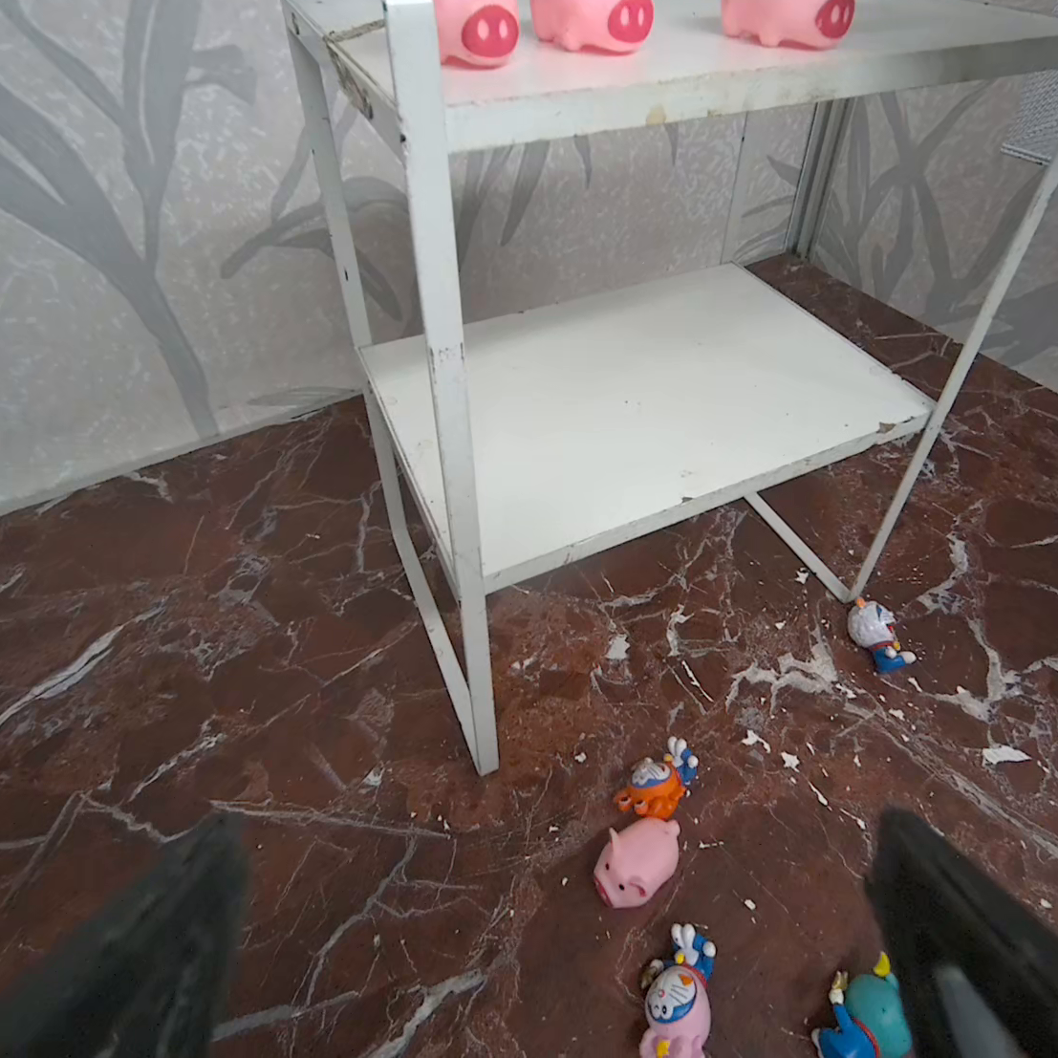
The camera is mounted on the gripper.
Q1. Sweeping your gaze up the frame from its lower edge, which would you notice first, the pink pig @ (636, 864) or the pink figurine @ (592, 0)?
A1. the pink pig

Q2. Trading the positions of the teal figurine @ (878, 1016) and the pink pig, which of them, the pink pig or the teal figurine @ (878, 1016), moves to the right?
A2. the pink pig

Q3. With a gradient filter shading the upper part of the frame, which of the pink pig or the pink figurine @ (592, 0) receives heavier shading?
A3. the pink figurine

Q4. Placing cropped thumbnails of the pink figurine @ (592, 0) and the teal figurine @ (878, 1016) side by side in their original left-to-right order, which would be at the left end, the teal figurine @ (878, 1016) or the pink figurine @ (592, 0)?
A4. the pink figurine

